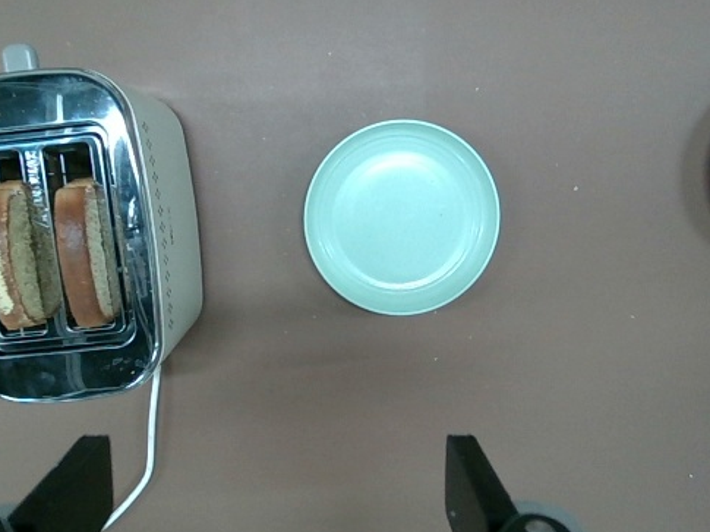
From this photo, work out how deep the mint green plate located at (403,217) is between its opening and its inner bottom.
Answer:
1.4 centimetres
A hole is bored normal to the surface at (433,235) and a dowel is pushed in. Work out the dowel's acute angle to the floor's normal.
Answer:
2 deg
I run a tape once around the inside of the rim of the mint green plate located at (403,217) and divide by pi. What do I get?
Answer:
18.2 centimetres
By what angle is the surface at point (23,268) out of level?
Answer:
87 deg
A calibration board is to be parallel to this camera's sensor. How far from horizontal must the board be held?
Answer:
11 deg
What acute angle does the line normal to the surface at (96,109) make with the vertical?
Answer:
9 deg
